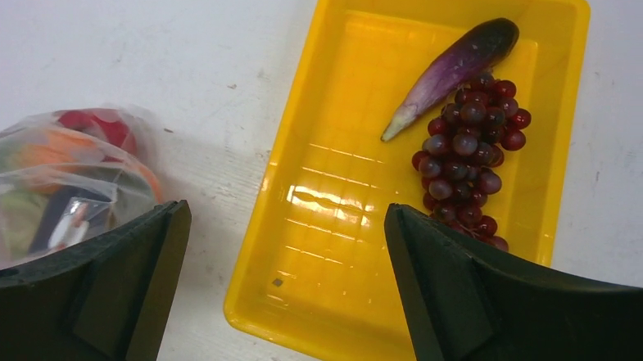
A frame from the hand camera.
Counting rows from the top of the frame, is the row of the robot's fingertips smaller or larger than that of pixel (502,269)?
The row number is smaller for the robot's fingertips.
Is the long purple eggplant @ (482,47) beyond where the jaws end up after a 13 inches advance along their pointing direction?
No
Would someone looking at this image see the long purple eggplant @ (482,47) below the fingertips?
No.
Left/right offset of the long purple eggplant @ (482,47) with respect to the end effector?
Maybe 19 centimeters to the right.
